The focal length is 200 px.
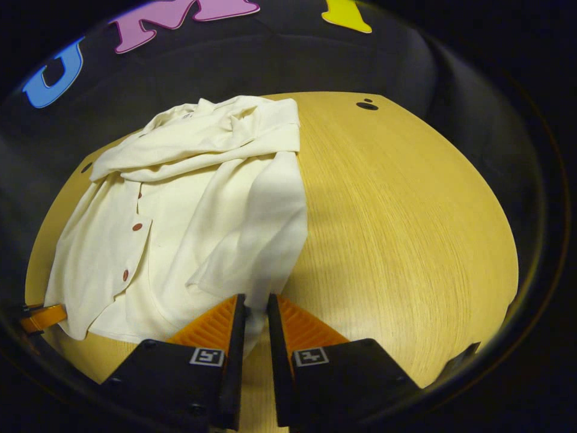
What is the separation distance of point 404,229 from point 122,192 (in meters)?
0.391

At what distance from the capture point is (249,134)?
0.840 ft

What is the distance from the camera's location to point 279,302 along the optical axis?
12.5 cm

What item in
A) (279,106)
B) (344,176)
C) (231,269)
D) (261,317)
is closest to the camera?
(261,317)

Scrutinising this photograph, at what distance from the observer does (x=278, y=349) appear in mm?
77

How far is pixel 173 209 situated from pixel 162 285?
104 millimetres

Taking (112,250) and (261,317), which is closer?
(261,317)

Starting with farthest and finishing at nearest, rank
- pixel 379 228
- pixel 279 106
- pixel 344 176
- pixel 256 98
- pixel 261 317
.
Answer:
pixel 256 98 > pixel 279 106 > pixel 344 176 > pixel 379 228 > pixel 261 317

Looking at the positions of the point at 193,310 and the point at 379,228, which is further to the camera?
the point at 379,228

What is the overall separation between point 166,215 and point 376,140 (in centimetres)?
33.4

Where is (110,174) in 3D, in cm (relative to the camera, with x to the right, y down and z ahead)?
(-31.4, -9.3, 22.7)

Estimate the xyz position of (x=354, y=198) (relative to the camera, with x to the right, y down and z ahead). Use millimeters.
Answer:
(73, -22, 201)

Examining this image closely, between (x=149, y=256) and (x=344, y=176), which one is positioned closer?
(x=149, y=256)

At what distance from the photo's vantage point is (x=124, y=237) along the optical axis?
0.171 m

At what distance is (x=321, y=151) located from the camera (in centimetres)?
25.3

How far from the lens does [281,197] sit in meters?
0.190

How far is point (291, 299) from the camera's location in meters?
0.141

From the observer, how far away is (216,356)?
0.189 feet

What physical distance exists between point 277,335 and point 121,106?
68.2 cm

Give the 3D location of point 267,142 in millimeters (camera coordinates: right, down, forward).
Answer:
(-24, -113, 241)

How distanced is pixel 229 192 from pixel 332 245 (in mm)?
128

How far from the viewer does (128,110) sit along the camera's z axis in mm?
333

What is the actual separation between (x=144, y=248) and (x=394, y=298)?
0.257 metres
